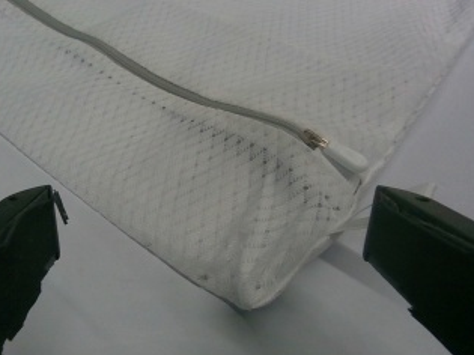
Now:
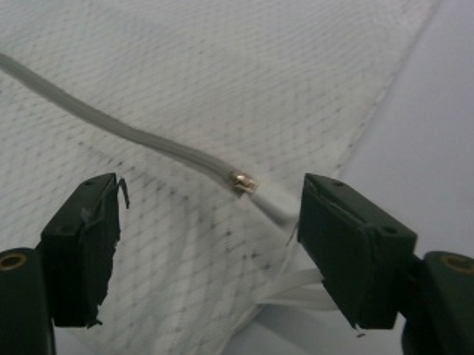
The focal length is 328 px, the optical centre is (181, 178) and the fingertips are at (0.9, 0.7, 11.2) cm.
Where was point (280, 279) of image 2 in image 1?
[349, 220]
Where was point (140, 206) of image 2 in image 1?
[222, 155]
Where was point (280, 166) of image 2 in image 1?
[344, 134]
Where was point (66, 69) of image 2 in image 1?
[149, 52]
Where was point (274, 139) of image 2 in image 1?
[337, 115]
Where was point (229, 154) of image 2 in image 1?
[300, 120]
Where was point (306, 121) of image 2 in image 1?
[365, 104]
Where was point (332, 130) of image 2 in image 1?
[388, 113]
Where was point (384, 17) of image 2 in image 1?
[431, 33]
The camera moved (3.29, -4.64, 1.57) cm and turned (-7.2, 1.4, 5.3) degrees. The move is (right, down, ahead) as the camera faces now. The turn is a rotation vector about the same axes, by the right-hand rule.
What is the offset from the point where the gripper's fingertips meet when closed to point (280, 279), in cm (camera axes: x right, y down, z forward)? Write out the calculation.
Same point in image 1: (349, 220)
Lens distortion: small
Without the rotation = (349, 220) rotated by (7.2, -1.4, -5.3) degrees = (339, 163)
Parallax in y = 163 - 279 = -116 px
Pixels from centre = 163 - 178 = -15 px
Depth = (focal length × move down - pixels from centre × move ahead) / parallax = (328 × (-4.64) - (-15) × 1.57) / (-116) = (-1521.92 - (-23.55)) / (-116) = -1498.37 / (-116) = 12.9 cm
Right of the camera = (x - centre x) × depth / focal length = (280 - 181) × 12.9 / 328 = 3.9 cm
Down from the camera = (y - centre y) × depth / focal length = (279 - 178) × 12.9 / 328 = 4.0 cm
Offset = (right, down, depth) - fingertips = (3.9, 4.0, 12.9) - (0.9, 0.7, 11.2) = (3.0, 3.3, 1.7) cm
Between the fingers? no
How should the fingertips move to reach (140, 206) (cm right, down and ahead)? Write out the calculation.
Same point in image 1: (222, 155)
Lens distortion: small
Without the rotation = (222, 155) rotated by (7.2, -1.4, -5.3) degrees = (210, 110)
Parallax in y = 110 - 206 = -96 px
Pixels from centre = 110 - 178 = -68 px
Depth = (focal length × move down - pixels from centre × move ahead) / parallax = (328 × (-4.64) - (-68) × 1.57) / (-96) = (-1521.92 - (-106.76)) / (-96) = -1415.16 / (-96) = 14.7 cm
Right of the camera = (x - centre x) × depth / focal length = (140 - 181) × 14.7 / 328 = -1.8 cm
Down from the camera = (y - centre y) × depth / focal length = (206 - 178) × 14.7 / 328 = 1.3 cm
Offset = (right, down, depth) - fingertips = (-1.8, 1.3, 14.7) - (0.9, 0.7, 11.2) = (-2.7, 0.6, 3.5) cm
Between the fingers? no
